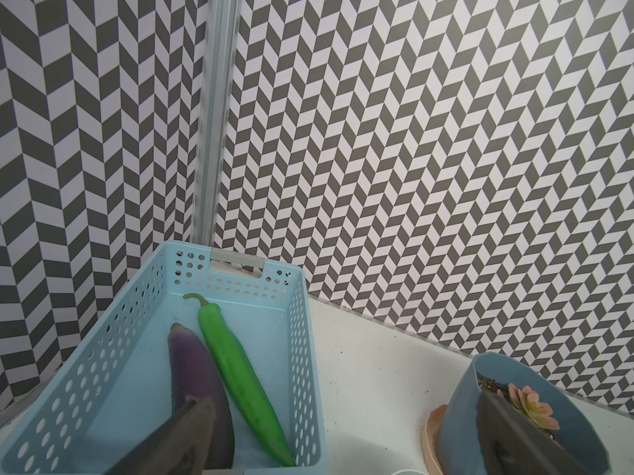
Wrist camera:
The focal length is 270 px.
What's the z-distance of pixel (631, 243) from the camera? (in millimeters) Format: JSON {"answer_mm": 423}
What's the z-distance of pixel (630, 122) from the camera? (in millimeters) Format: JSON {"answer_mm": 371}
What's the z-distance of pixel (110, 246) from the camera? (in millimeters) Format: JSON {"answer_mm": 368}
What's the z-distance of pixel (311, 212) from the camera? (in millimeters) Format: JSON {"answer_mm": 501}
What's the z-distance of pixel (348, 57) from the camera? (in millimeters) Format: JSON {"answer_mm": 404}
